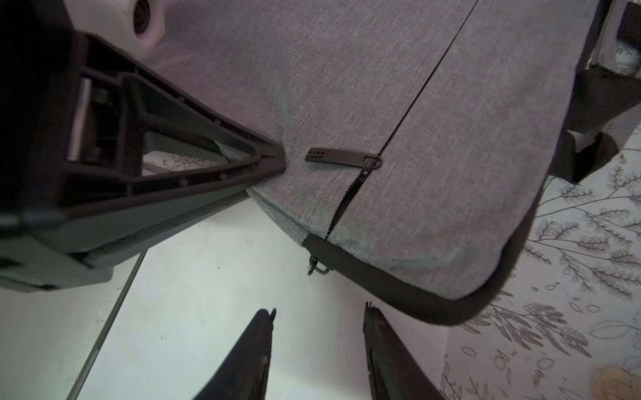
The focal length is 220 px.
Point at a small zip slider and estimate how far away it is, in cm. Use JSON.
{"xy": [326, 156], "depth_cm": 10.7}
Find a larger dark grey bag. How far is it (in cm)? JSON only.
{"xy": [430, 86], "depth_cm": 10.8}
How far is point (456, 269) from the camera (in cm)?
7.9
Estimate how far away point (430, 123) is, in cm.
10.2
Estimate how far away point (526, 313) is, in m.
0.136
